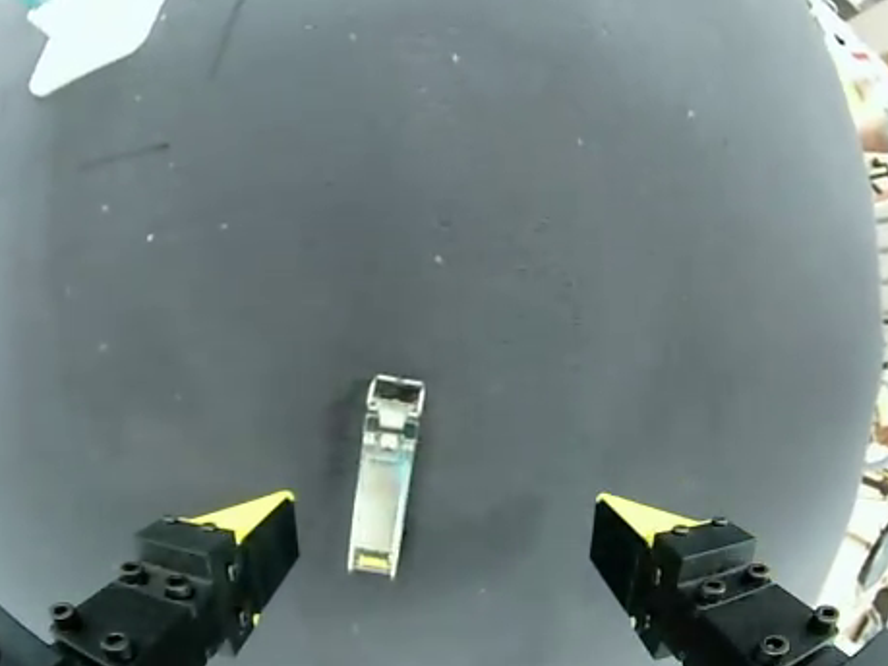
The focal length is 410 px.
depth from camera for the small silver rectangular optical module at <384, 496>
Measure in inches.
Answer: 4.1 inches
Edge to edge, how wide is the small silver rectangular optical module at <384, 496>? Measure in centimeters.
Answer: 1.4 centimeters
